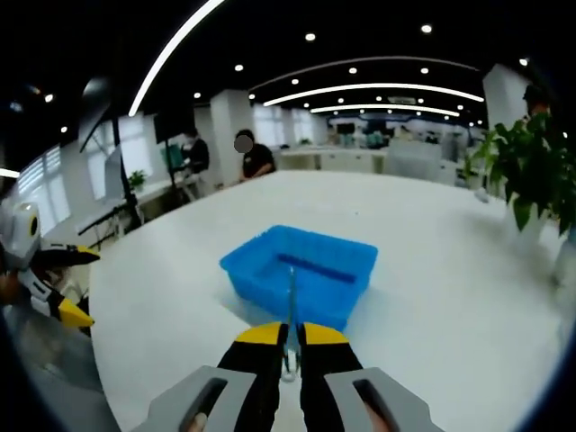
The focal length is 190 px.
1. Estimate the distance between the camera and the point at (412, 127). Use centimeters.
366
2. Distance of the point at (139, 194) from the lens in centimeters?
173
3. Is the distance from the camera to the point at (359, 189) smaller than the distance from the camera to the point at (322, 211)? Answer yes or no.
no
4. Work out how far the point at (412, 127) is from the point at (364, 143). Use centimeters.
148
